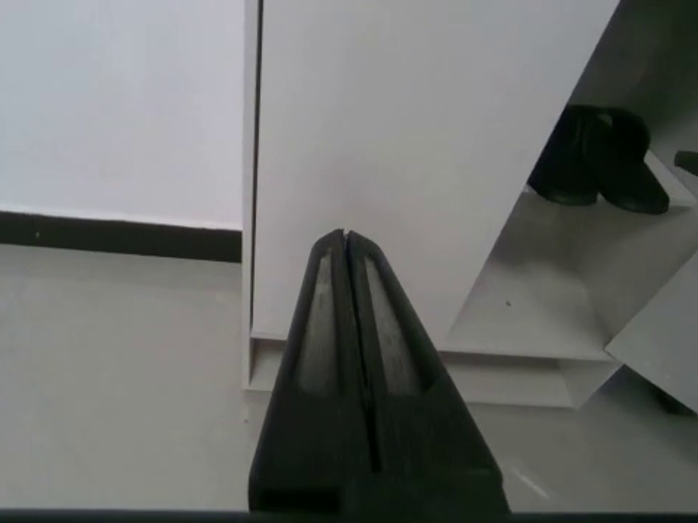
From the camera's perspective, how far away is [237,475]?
56.7cm

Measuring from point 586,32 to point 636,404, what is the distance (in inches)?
25.16

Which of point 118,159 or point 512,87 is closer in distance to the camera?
point 512,87

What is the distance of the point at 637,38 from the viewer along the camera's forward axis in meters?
0.588

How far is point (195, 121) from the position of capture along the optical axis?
63.4 cm

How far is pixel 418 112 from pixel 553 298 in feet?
1.417

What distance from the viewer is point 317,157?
0.397 meters

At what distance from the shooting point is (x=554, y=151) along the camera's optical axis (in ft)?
1.866

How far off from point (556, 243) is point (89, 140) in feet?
2.335

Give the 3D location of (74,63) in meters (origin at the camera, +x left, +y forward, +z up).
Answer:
(0.350, 0.571, 0.254)

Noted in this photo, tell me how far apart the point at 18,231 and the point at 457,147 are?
698 millimetres

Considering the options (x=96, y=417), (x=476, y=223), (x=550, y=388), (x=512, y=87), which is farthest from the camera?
(x=550, y=388)

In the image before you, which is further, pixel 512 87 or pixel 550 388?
pixel 550 388

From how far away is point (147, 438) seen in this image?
0.576 meters

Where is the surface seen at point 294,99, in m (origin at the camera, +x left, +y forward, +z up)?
(0.043, 0.360, 0.124)

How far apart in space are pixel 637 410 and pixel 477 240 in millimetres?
500

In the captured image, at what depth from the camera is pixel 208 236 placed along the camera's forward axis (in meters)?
0.754

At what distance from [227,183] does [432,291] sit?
0.359 metres

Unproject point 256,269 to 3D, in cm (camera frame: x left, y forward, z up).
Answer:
(9.6, 47.9, -0.8)

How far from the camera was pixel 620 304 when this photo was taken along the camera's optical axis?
64.9 centimetres

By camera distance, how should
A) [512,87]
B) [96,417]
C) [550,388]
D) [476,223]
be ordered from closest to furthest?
[512,87] < [476,223] < [96,417] < [550,388]

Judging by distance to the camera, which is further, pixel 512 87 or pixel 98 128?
pixel 98 128

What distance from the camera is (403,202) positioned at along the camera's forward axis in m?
0.437
